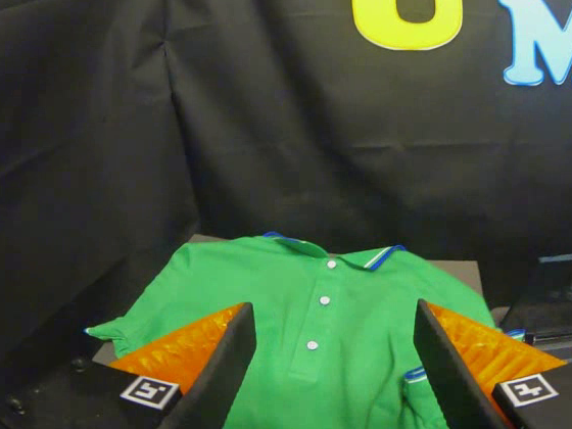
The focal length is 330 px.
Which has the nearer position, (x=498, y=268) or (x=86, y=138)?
(x=86, y=138)

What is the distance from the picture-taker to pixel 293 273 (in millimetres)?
353

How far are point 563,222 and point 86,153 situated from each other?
1335 mm

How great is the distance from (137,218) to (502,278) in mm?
1139

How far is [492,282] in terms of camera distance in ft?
3.180

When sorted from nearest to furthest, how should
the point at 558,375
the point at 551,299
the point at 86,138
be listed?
the point at 558,375 → the point at 551,299 → the point at 86,138

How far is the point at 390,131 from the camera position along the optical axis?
814mm

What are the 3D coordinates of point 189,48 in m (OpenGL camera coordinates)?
(-0.271, 0.479, -0.747)

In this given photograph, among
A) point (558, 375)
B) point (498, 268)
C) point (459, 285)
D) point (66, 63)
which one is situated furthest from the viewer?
point (498, 268)

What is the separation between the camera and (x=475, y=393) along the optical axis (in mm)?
72

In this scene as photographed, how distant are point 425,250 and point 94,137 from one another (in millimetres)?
984

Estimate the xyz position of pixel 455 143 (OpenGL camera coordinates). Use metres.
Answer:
(0.441, 0.209, -0.780)

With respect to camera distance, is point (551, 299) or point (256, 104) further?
point (256, 104)

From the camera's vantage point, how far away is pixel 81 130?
2.046ft

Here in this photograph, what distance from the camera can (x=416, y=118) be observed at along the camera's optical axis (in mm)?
780

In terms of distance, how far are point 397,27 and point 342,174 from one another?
18.94 inches

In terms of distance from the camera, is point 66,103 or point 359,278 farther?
point 66,103

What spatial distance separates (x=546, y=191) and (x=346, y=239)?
642 mm

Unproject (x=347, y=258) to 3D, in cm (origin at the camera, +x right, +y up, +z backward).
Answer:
(6.5, -5.6, -35.4)

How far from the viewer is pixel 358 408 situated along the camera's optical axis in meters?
0.214

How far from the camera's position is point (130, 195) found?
0.775 m

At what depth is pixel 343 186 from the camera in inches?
36.79

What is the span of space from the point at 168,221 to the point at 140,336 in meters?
0.616
